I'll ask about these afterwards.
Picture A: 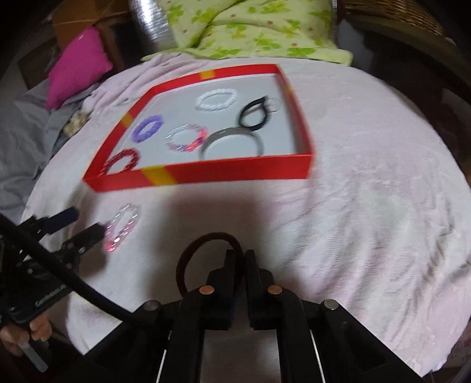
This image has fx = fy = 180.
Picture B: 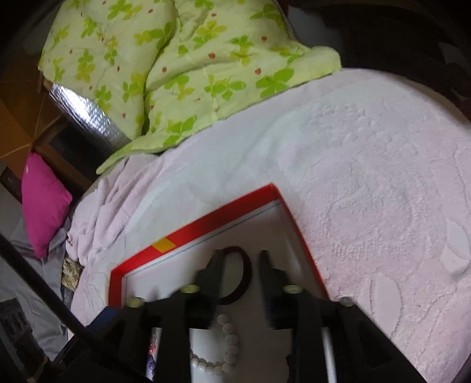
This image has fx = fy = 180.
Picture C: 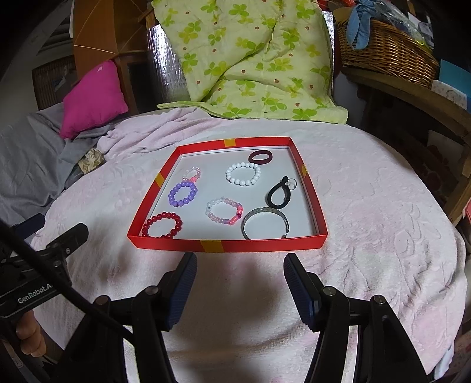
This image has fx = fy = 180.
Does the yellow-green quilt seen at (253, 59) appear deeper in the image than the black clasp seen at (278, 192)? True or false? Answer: True
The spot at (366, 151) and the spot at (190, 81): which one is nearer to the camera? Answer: The spot at (366, 151)
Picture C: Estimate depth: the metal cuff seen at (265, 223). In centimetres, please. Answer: 24.7cm
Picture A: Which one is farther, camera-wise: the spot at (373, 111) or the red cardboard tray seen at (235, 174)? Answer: The spot at (373, 111)
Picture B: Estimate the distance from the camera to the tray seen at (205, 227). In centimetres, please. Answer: 17.9cm
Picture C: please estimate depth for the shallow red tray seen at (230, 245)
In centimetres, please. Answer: 20.8cm
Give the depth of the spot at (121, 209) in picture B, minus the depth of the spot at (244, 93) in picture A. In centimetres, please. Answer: 10.3cm
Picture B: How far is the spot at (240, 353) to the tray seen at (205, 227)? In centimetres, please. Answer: 12.4cm
